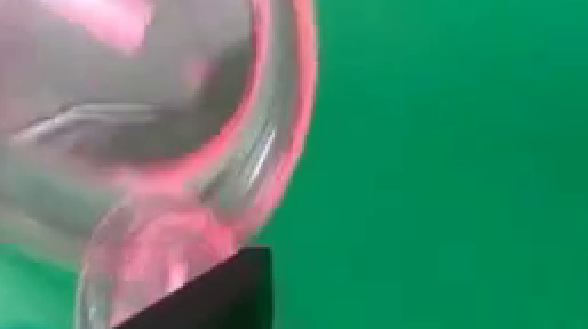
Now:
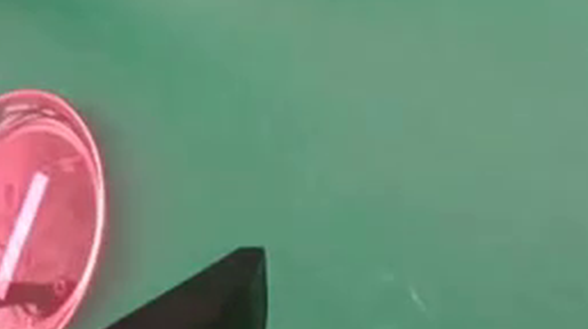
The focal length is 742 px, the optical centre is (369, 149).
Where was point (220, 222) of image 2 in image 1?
[362, 285]
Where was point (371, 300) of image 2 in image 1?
out of view
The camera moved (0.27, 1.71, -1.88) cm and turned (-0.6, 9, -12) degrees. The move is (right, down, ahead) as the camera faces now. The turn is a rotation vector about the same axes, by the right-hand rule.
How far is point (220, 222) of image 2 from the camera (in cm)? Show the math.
Match in image 1: (362, 285)
Lens distortion: small
Without the rotation = (362, 285) rotated by (0.6, -9, 12) degrees = (217, 262)
Parallax in y = 262 - 222 = 40 px
Pixels from centre = 262 - 149 = 113 px
Depth = (focal length * move down - pixels from centre * move ahead) / parallax = (742 * 1.71 - 113 * (-1.88)) / 40 = (1268.82 - (-212.44)) / 40 = 1481.26 / 40 = 37.0 cm
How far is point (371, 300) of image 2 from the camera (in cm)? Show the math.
Match in image 1: out of view, so can't triangulate
Estimated depth ~ 31.7 cm
